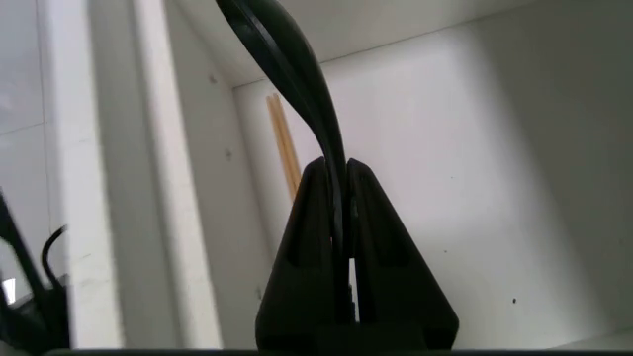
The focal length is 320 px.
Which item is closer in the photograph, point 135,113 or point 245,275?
point 135,113

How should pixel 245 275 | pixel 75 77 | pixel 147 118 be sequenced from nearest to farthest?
pixel 75 77 → pixel 147 118 → pixel 245 275

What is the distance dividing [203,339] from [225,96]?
7.62 inches

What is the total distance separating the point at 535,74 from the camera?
0.272m

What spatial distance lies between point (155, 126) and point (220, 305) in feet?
0.305

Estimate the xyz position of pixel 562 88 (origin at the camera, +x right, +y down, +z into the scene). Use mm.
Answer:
(210, -77, 267)

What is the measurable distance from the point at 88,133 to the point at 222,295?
9.0 centimetres

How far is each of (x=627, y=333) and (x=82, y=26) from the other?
1.247ft

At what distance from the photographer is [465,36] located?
11.30 inches

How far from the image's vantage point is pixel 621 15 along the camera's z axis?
0.264m

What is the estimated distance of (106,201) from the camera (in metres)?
0.121

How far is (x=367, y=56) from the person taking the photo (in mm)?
298

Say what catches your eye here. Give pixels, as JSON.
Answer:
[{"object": "black spoon", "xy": [287, 68]}]

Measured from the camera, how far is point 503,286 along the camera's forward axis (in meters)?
0.246

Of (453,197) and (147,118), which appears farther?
(453,197)

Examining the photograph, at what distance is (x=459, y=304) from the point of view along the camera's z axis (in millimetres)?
248

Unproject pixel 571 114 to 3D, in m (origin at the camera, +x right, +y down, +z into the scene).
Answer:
(0.214, -0.055, 0.263)

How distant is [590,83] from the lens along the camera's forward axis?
0.263 m
